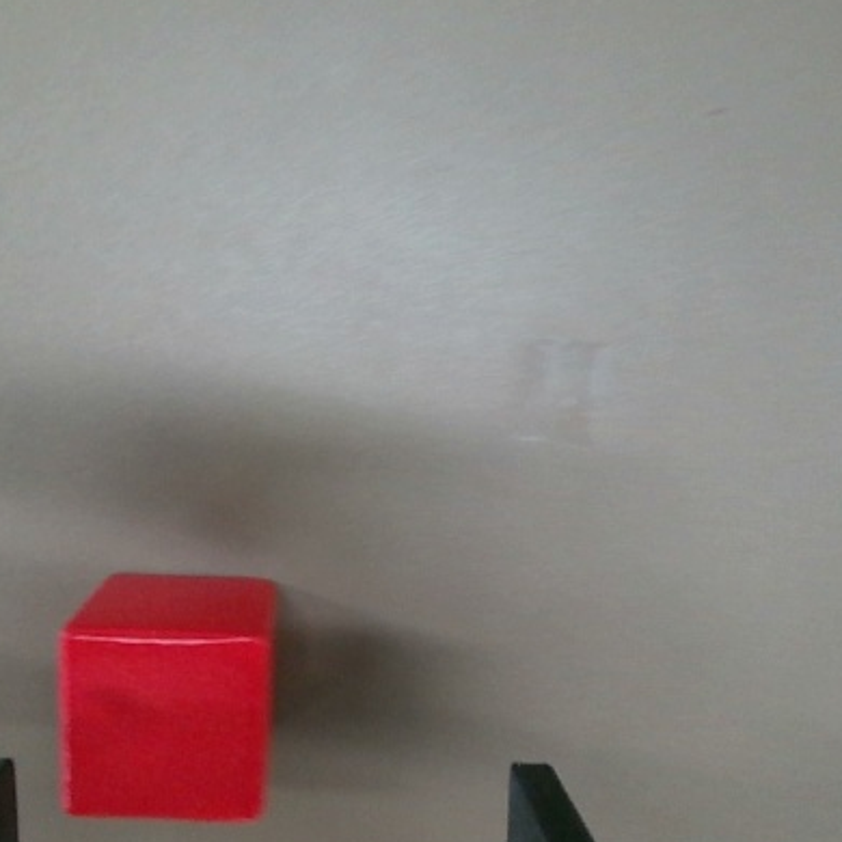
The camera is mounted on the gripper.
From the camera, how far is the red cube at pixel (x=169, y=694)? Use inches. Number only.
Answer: 7.1
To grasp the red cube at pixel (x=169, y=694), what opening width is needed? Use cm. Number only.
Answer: 4.6
